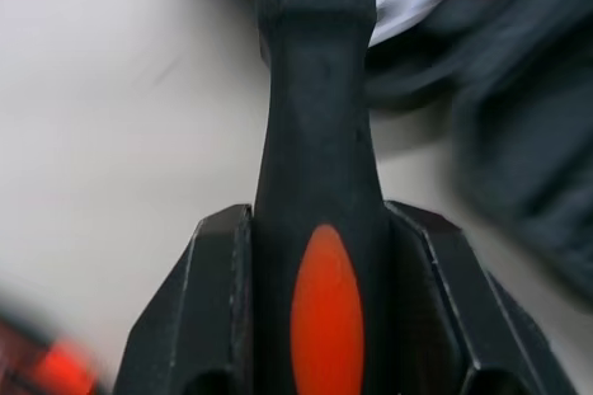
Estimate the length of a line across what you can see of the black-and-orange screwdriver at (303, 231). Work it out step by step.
True size ≈ 2.1 cm
Opposite edges: (253, 232), (390, 231)
Apparent size = √((390 - 253)² + (232 - 231)²) = 137 px
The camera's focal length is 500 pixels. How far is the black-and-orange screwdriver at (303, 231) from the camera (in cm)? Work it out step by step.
Distance from the camera = focal length · true size / apparent size = 500 · 2.1 / 137 = 7.7 cm
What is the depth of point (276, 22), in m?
0.088
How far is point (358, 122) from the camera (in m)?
0.083
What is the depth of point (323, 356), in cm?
7.2
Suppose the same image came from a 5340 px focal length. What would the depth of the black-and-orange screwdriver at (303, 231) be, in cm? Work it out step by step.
Distance from the camera = focal length · true size / apparent size = 5340 · 2.1 / 137 = 81.9 cm
